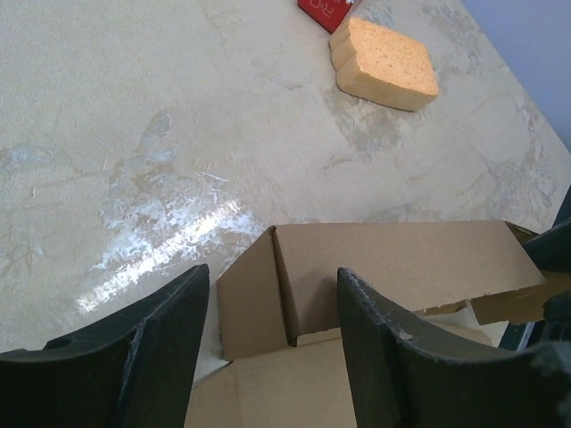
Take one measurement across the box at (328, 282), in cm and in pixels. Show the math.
Real size ≈ 19.8 cm
Edges: (219, 297), (528, 256)
Size in pixels = √((528 - 219)² + (297 - 256)²) = 312 px
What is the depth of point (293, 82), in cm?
31.4
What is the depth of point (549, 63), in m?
0.539
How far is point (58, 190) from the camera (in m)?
0.201
